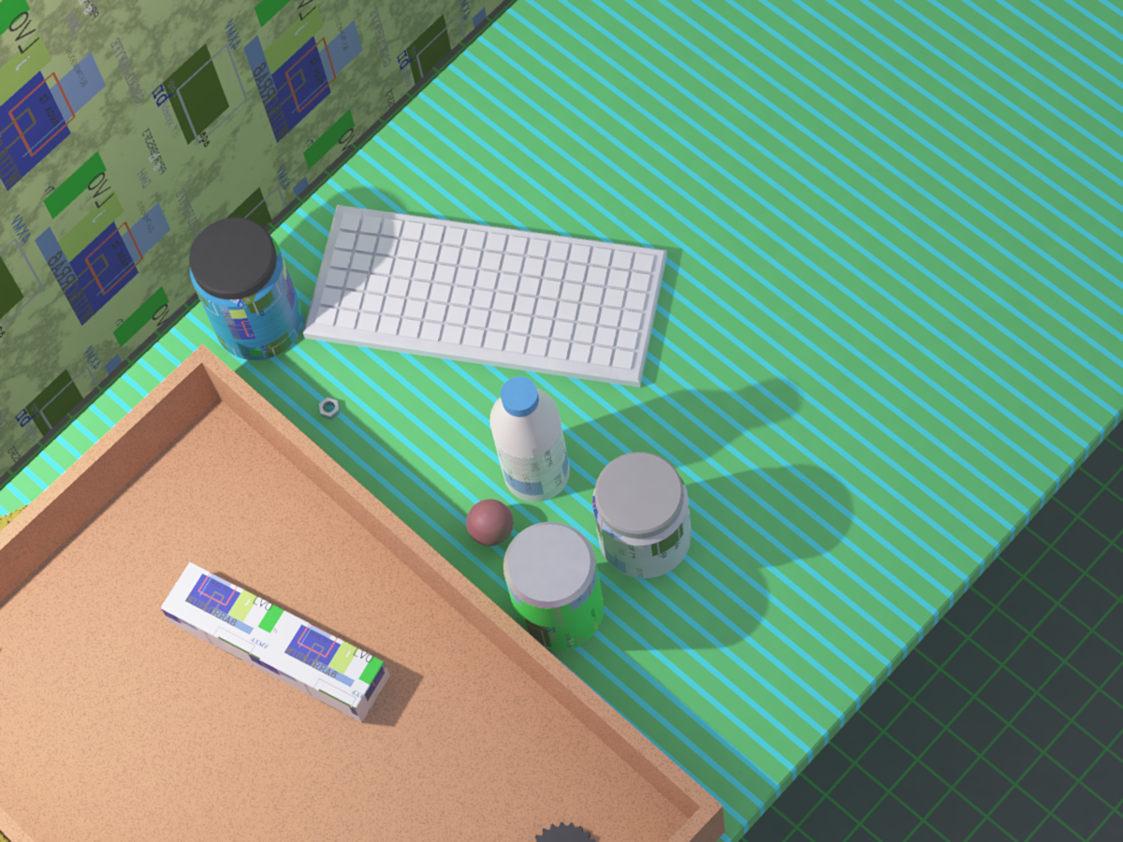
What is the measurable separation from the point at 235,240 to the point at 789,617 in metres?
0.56

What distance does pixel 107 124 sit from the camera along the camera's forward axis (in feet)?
8.87

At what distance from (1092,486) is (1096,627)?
0.527ft

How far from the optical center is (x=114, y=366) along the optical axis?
3028mm

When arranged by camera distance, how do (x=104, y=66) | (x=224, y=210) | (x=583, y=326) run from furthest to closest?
(x=224, y=210) > (x=104, y=66) > (x=583, y=326)

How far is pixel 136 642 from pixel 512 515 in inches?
13.14

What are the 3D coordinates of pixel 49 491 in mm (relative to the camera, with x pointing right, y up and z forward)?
(-428, -59, 2226)

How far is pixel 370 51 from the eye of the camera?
9.921 ft

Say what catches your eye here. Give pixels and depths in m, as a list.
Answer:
- can (554,585): 2.120 m
- jar (245,288): 2.231 m

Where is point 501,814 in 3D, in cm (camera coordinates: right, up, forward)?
(-4.9, -31.8, 215.5)

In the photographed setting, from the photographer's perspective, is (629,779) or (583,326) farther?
(583,326)

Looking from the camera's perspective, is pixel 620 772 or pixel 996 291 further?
pixel 996 291

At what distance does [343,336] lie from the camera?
233.5 centimetres

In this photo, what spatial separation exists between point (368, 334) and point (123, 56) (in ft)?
1.65

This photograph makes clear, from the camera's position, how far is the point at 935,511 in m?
2.24

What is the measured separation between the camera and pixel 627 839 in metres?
2.14

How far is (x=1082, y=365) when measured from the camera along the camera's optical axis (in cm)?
228.2

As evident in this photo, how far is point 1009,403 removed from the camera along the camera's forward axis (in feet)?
7.46
